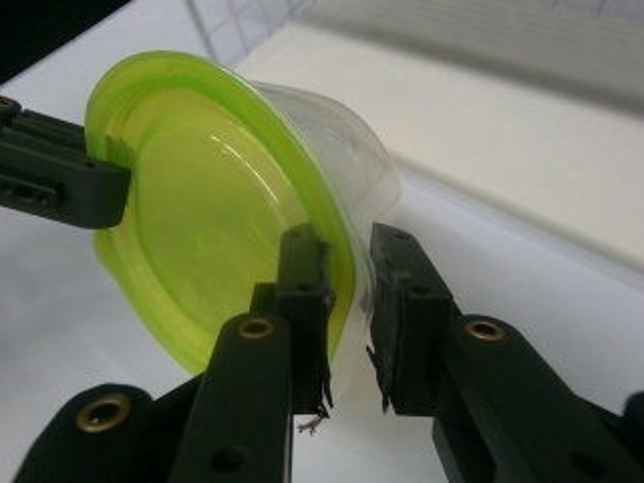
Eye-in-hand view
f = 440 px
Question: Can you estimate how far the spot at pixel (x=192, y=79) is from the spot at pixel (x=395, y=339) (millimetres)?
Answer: 78 millimetres.

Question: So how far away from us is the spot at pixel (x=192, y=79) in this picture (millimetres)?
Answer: 107 millimetres.

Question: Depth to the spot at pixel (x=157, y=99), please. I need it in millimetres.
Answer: 122 millimetres.

